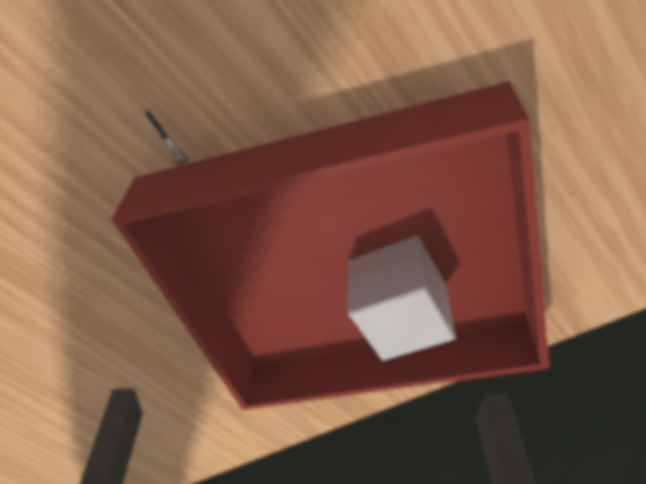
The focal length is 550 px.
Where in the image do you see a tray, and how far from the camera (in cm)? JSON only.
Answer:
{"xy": [307, 236], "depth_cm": 25.3}

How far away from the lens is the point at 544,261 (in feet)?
0.855

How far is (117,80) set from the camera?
0.211m

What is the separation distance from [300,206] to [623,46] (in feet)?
0.449

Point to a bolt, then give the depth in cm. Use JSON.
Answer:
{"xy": [166, 138], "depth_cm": 22.2}

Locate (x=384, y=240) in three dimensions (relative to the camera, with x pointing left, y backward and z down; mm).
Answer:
(-28, -253, -1)

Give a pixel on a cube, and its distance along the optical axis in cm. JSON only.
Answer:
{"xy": [398, 300], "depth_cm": 22.7}

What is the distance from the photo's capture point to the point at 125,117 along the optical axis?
22.1cm

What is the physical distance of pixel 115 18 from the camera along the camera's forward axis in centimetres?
19.6

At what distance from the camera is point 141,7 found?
193 millimetres

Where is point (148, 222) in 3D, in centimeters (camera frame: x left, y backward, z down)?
(7.6, -23.7, -0.8)

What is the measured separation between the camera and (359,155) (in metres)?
0.196

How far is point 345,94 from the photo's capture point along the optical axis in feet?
0.692

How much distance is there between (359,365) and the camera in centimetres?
29.4
